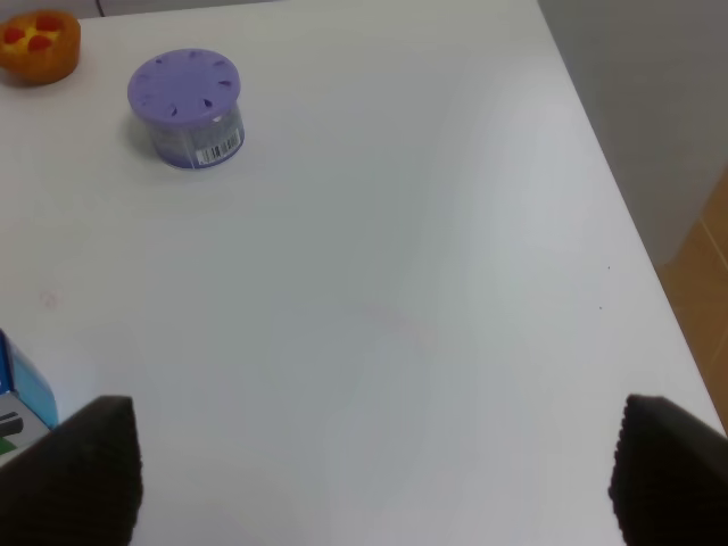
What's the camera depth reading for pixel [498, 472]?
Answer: 37.2 centimetres
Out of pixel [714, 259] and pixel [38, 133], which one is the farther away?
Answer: pixel [714, 259]
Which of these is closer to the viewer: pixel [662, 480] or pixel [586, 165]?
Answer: pixel [662, 480]
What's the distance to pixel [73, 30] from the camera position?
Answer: 55.5 centimetres
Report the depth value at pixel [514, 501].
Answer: 36.3 centimetres
